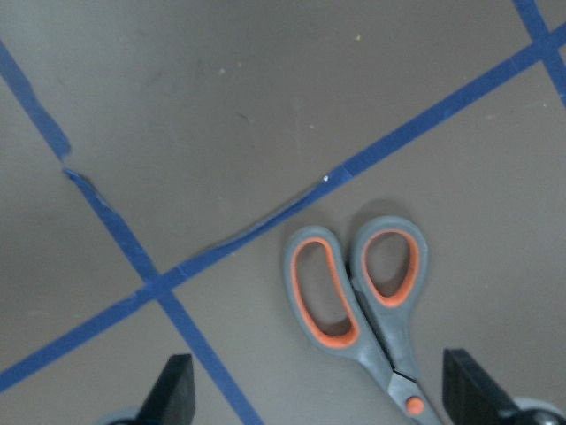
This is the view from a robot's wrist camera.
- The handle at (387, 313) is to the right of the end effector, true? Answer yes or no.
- yes
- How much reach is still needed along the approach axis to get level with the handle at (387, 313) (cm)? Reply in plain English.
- The approach-axis offset between the TCP and the handle at (387, 313) is 6.1 centimetres.
